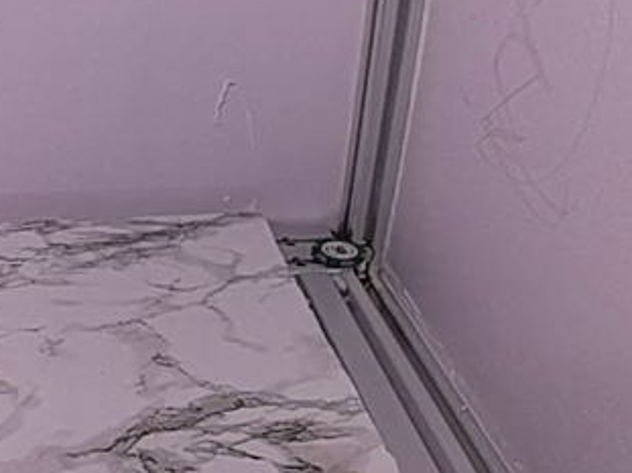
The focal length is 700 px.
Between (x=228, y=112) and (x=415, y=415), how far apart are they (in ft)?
0.80

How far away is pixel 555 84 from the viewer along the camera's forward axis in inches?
12.71

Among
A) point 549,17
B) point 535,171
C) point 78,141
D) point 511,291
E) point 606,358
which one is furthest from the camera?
point 78,141

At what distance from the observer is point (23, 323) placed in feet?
1.18

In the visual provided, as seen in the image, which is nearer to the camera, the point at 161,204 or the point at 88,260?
the point at 88,260

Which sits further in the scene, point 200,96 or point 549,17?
point 200,96

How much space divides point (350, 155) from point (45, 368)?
0.28 meters

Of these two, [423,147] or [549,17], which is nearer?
[549,17]

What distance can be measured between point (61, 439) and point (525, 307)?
23.9cm

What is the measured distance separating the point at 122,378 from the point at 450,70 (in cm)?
26.5

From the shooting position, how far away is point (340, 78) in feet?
1.62

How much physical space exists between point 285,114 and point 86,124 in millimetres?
141

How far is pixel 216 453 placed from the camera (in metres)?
0.29

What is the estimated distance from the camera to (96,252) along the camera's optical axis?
440mm

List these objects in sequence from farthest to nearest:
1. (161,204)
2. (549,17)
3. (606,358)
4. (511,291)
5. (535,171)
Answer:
(161,204) > (511,291) > (535,171) > (549,17) > (606,358)

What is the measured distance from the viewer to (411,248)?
0.49 meters

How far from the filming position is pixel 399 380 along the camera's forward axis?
392 millimetres

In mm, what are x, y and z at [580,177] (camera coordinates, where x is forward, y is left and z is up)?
(309, -123, 27)

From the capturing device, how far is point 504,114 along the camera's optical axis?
36.7cm

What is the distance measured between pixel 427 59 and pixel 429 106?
32mm

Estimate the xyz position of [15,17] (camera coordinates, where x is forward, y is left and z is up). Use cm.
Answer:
(40.7, 19.3, 14.1)

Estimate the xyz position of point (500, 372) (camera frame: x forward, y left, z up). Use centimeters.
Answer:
(38.0, -10.4, -7.6)

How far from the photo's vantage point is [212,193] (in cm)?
50.8
